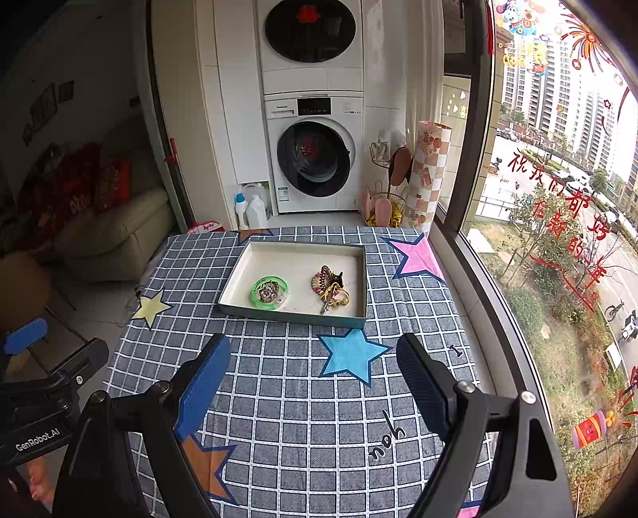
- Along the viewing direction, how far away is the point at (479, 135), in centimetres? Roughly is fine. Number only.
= 84
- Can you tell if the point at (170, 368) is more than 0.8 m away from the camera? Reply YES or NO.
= NO
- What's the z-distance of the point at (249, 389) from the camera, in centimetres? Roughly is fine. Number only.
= 37
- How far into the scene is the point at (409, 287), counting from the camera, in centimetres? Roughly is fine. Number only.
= 51
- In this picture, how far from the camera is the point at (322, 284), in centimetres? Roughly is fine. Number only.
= 51
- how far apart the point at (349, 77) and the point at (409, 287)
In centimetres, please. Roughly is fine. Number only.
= 128
